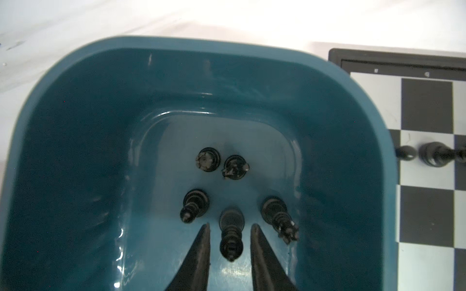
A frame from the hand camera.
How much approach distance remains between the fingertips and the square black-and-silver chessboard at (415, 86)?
56 mm
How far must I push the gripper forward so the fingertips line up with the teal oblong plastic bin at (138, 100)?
49 mm
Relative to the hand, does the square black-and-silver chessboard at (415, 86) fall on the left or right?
Right
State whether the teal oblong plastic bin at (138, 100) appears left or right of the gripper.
Left
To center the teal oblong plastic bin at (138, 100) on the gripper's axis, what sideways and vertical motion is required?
61 mm to the left and 61 mm up
